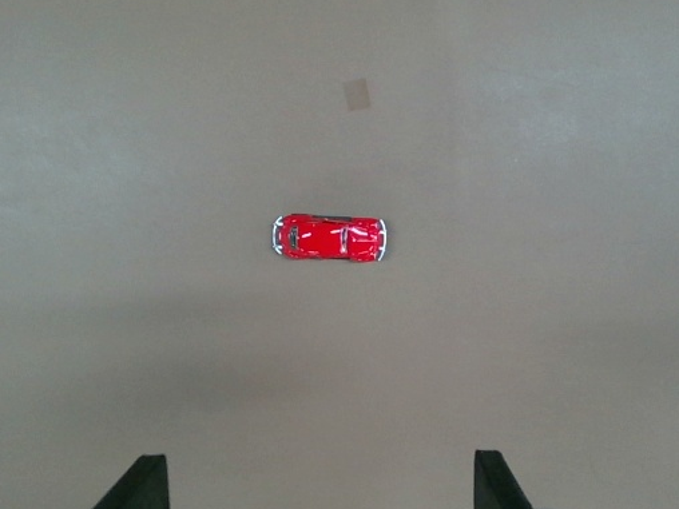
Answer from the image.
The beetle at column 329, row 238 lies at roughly 20.0 inches from the camera.
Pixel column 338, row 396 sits 21.9 inches from the camera.
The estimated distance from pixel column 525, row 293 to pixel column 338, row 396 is 8.9 inches.
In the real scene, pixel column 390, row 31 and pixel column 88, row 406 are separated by 19.9 inches, point to point.
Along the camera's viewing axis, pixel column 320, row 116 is 20.5 inches out.
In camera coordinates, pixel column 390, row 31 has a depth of 20.0 inches.
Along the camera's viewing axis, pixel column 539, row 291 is 21.1 inches out.
